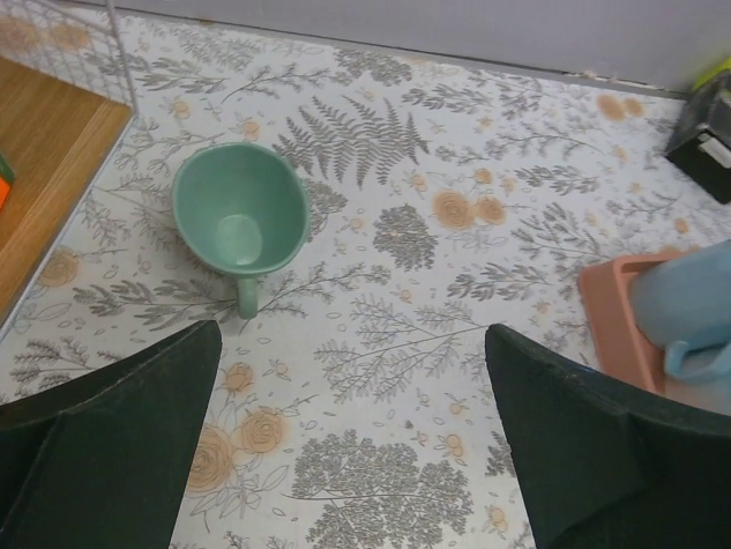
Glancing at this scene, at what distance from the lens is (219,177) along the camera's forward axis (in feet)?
1.033

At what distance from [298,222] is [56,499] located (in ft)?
0.808

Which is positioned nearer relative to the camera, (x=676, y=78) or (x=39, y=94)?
(x=39, y=94)

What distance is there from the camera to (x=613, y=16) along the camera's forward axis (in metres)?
0.504

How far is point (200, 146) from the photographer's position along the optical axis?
362 mm

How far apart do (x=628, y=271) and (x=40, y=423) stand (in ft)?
1.532

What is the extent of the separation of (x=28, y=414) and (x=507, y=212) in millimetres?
422

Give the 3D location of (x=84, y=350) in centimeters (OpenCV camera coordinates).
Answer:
(-18.0, 4.9, 28.4)

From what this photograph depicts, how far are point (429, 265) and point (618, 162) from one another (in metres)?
0.293

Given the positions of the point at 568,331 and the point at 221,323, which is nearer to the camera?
the point at 221,323

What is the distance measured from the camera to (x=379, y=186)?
1.321 feet

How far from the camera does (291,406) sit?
12.27 inches

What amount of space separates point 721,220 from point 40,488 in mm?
672

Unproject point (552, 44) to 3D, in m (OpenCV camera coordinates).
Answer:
(0.217, -0.266, 0.527)

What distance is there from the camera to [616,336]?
0.395 metres

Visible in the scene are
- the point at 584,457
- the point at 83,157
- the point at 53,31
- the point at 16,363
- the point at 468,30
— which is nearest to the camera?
the point at 584,457

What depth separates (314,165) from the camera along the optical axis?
0.389 m

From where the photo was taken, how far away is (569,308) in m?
0.419

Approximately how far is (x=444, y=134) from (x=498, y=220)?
0.101 metres

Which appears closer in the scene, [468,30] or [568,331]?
[568,331]

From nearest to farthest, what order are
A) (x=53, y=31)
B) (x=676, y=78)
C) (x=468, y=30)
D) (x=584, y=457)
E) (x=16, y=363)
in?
(x=584, y=457) → (x=16, y=363) → (x=53, y=31) → (x=468, y=30) → (x=676, y=78)

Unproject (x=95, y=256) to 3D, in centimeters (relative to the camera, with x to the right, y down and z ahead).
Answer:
(-18.7, -1.3, 30.7)

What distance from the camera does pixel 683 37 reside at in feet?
1.806
